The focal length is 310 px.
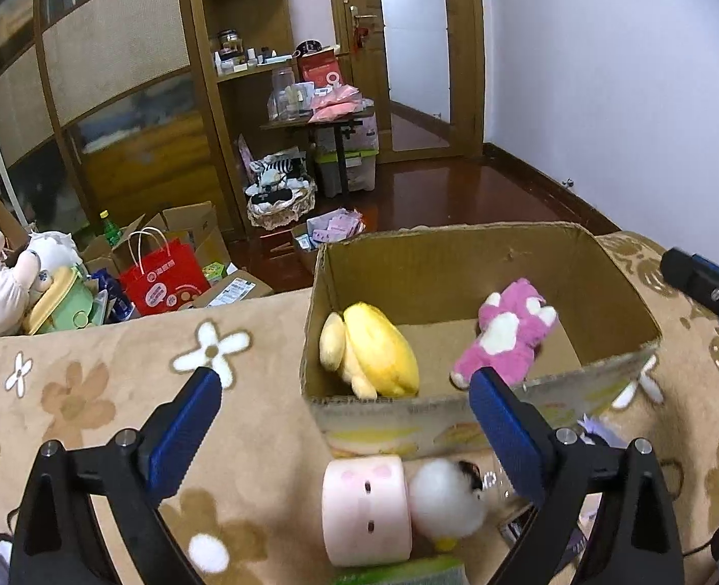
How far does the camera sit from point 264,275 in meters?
1.08

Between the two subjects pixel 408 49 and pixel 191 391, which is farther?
pixel 408 49

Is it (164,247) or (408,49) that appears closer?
(164,247)

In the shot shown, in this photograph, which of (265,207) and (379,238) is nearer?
(379,238)

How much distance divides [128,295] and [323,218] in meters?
0.72

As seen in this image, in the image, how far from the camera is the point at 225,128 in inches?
37.05

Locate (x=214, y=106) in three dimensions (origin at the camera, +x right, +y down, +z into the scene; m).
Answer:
(-0.502, -0.649, 0.878)

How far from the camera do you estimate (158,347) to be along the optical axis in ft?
1.03

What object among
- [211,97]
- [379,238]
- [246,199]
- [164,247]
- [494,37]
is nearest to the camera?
[379,238]

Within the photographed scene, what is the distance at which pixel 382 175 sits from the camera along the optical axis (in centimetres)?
172.6

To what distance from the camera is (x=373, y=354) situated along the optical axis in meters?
0.20

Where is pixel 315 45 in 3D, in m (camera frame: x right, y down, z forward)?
(-0.201, -1.194, 1.171)

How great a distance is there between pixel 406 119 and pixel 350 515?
1.97 m

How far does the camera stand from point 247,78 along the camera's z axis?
984 millimetres

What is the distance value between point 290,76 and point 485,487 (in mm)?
1172

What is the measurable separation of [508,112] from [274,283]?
1.69 m

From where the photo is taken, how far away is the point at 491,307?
10.71 inches

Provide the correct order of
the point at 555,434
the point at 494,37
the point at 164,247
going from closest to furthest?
the point at 555,434
the point at 164,247
the point at 494,37

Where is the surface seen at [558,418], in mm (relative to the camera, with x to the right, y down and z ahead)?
(147, 93, 184)

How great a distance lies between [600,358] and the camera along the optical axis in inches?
8.40

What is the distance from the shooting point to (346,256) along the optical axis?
0.843 ft

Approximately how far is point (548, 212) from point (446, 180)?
0.60 metres

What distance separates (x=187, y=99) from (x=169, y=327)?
102.7 centimetres
